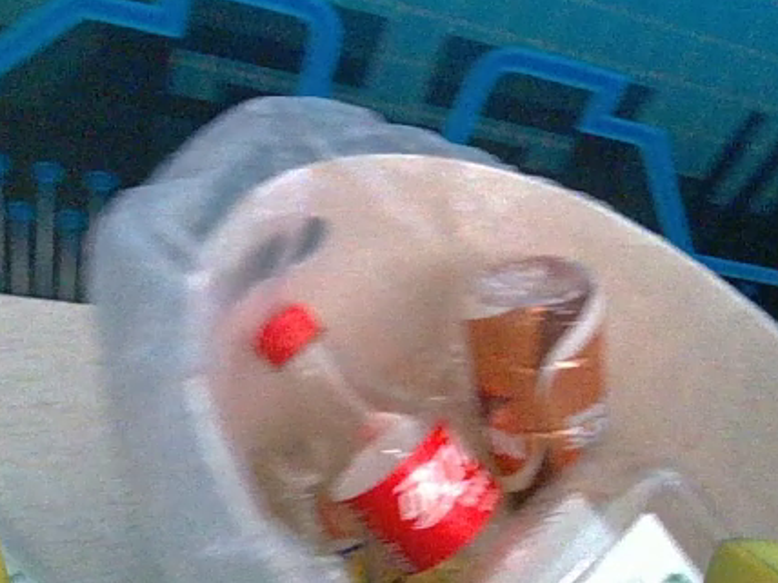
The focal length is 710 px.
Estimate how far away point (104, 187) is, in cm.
53.0
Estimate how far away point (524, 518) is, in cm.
29.0
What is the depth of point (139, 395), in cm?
18.7
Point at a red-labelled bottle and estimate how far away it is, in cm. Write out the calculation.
Location: (420, 493)
Edge pixels: (259, 338), (466, 562)
Apparent size = sqrt((466 - 259)^2 + (562 - 338)^2) = 305 px
True size: about 13.2 cm
Distance = focal length * true size / apparent size = 710 * 13.2 / 305 = 30.7 cm
